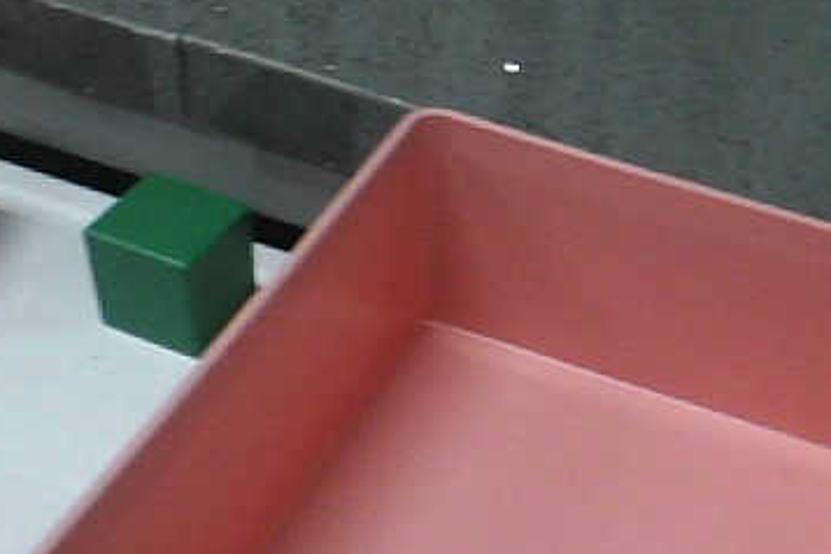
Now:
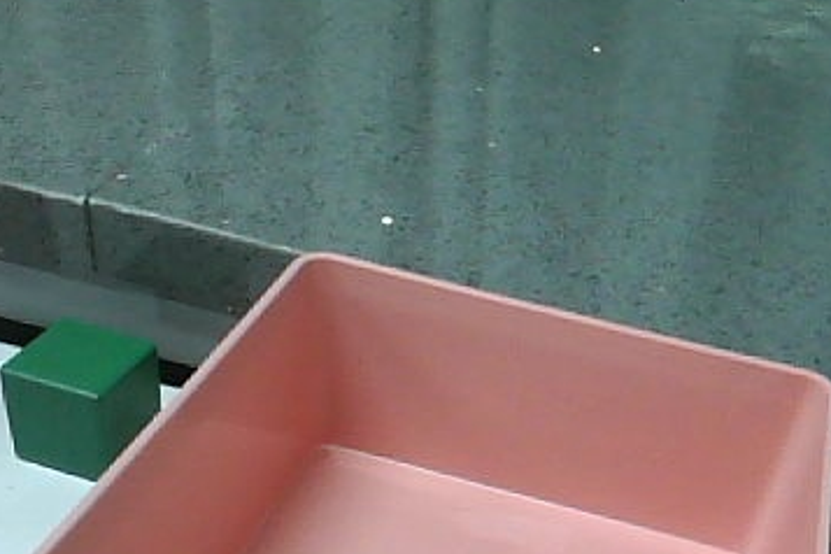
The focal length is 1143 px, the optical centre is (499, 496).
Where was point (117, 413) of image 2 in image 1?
[207, 282]
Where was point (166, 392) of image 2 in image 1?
[261, 256]
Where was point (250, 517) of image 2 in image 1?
[345, 405]
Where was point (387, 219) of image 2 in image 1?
[511, 66]
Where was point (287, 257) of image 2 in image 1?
[397, 111]
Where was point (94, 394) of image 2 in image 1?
[183, 263]
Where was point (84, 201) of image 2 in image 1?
[178, 39]
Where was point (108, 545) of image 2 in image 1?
[185, 450]
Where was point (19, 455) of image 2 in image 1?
[105, 321]
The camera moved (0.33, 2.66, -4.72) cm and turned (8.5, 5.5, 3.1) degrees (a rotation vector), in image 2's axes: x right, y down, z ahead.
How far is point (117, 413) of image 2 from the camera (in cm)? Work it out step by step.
Match in image 1: (207, 282)
Lens distortion: small
Corrected for the turn = (207, 282) rotated by (-8.5, -5.5, -3.1) degrees = (85, 469)
Disparity in y = 469 - 413 = 56 px
Pixels from centre = 469 - 496 = -27 px
Depth = (focal length * move down - pixels from centre * move ahead) / disparity = (1143 * 2.66 - (-27) * (-4.72)) / 56 = (3040.38 - 127.44) / 56 = 2912.94 / 56 = 52.0 cm
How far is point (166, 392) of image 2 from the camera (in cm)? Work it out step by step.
Match in image 1: (261, 256)
Lens distortion: small
Corrected for the turn = (261, 256) rotated by (-8.5, -5.5, -3.1) degrees = (141, 441)
Disparity in y = 441 - 392 = 49 px
Pixels from centre = 441 - 496 = -55 px
Depth = (focal length * move down - pixels from centre * move ahead) / disparity = (1143 * 2.66 - (-55) * (-4.72)) / 49 = (3040.38 - 259.6) / 49 = 2780.78 / 49 = 56.8 cm
